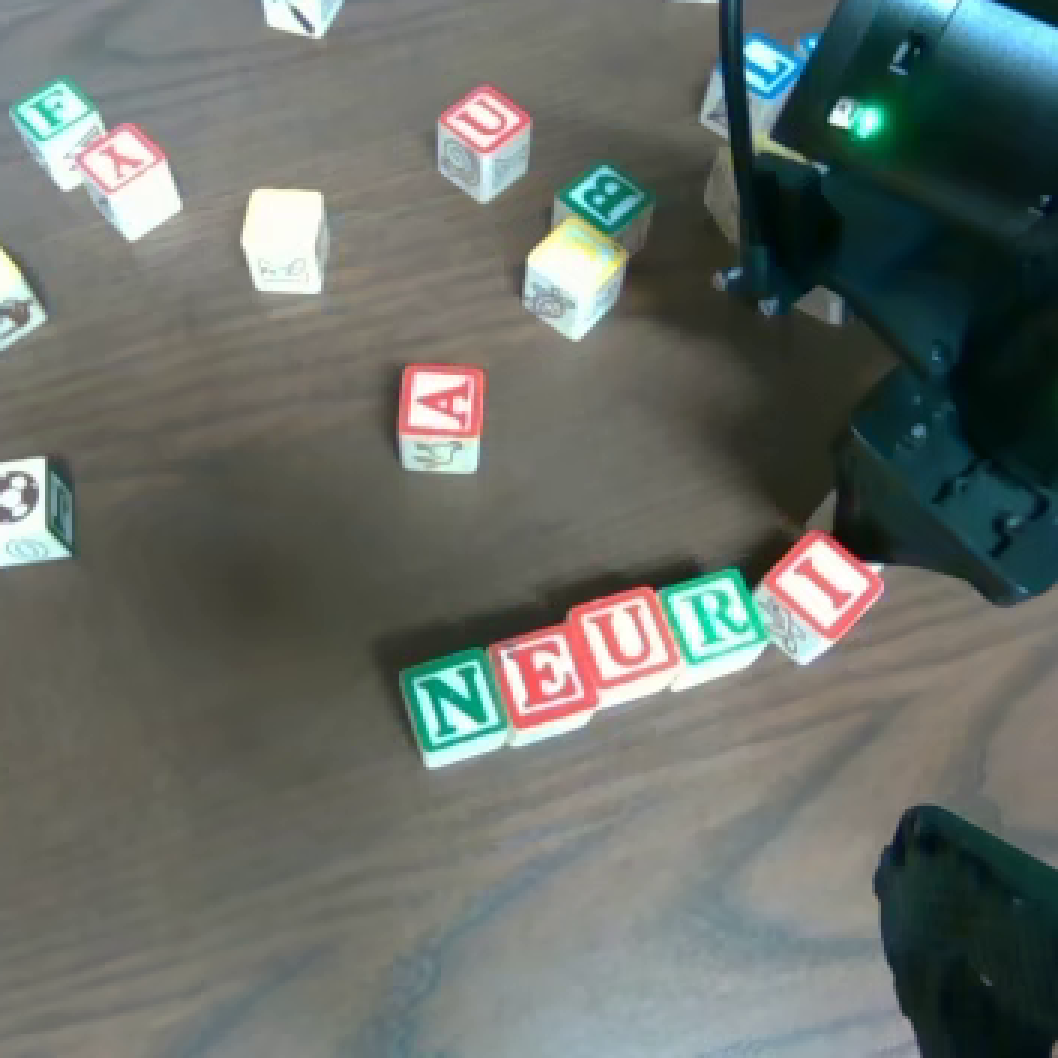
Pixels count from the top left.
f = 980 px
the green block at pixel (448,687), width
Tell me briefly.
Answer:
The real width of the green block at pixel (448,687) is roughly 28 mm.
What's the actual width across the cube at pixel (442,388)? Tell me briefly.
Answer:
Side to side, the width of the cube at pixel (442,388) is about 30 mm.
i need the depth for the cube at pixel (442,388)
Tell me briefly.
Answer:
The distance from the camera to the cube at pixel (442,388) is 360 mm.
